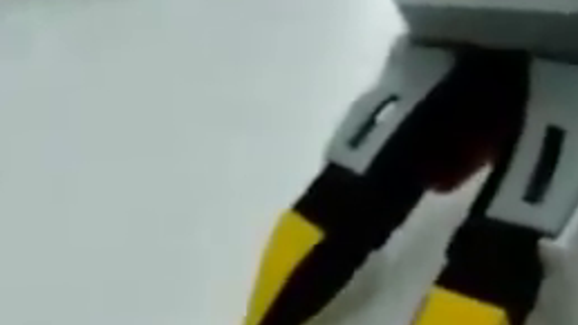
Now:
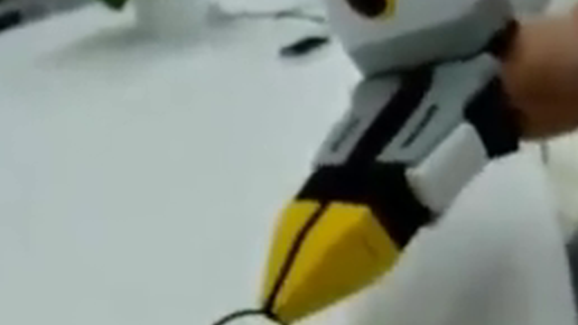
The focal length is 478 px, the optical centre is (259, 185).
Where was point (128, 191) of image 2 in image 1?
[96, 137]
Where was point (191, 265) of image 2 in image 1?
[184, 245]
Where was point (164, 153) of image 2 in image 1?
[144, 87]
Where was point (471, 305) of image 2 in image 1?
[569, 299]
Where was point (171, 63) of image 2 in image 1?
out of view
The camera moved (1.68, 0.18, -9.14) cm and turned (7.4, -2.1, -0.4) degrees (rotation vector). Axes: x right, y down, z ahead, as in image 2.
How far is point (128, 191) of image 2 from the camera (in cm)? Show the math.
Same point in image 1: (96, 137)
Lens distortion: too large to triangulate
Estimated depth ≈ 36.6 cm
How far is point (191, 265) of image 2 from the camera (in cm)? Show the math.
Same point in image 1: (184, 245)
Lens distortion: small
With the camera's turn undone = (184, 245) rotated by (-7.4, 2.1, 0.4) degrees = (200, 308)
Shift in y = 308 - 265 = 43 px
Pixels from centre = 308 - 185 = 123 px
Depth = (focal length * move down - pixels from centre * move ahead) / shift = (478 * 0.18 - 123 * (-9.14)) / 43 = (86.04 - (-1124.22)) / 43 = 1210.26 / 43 = 28.1 cm
